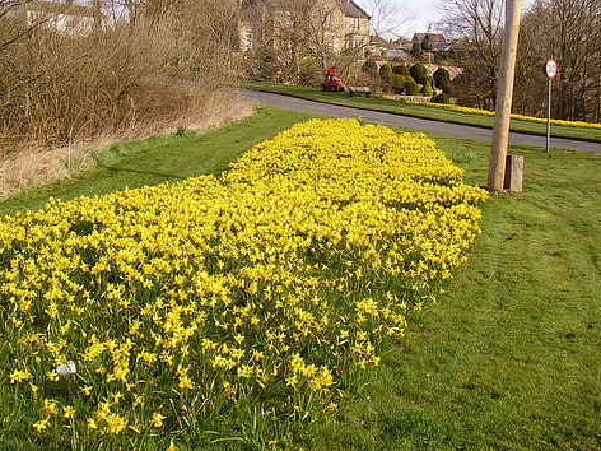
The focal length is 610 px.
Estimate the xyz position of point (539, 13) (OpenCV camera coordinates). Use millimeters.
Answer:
(15680, -13928, 39409)

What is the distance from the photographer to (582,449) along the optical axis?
3.25 meters

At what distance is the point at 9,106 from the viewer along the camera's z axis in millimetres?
12668

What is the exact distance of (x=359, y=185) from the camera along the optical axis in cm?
941

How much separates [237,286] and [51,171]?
7731mm

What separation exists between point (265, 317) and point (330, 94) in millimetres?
31485

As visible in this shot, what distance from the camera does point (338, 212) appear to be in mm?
7407

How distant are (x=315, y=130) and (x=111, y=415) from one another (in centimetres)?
1325

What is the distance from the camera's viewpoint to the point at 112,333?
4330 millimetres

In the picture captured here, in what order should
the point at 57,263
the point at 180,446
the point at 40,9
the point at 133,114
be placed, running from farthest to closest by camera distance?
the point at 133,114, the point at 40,9, the point at 57,263, the point at 180,446

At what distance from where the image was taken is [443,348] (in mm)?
4481

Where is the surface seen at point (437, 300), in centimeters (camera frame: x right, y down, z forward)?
(123, 67, 546)

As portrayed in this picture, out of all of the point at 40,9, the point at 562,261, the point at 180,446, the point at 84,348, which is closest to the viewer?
the point at 180,446

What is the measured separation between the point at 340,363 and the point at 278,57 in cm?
4283

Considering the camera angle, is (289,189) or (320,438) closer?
(320,438)

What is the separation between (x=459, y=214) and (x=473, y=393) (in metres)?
4.28

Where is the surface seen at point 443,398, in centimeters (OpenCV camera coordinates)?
(88, 106, 377)

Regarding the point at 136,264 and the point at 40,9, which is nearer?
the point at 136,264

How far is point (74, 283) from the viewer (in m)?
5.03

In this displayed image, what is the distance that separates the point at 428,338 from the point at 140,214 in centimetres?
390

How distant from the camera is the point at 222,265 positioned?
210 inches

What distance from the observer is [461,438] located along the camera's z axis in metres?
3.34

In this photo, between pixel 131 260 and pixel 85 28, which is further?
pixel 85 28
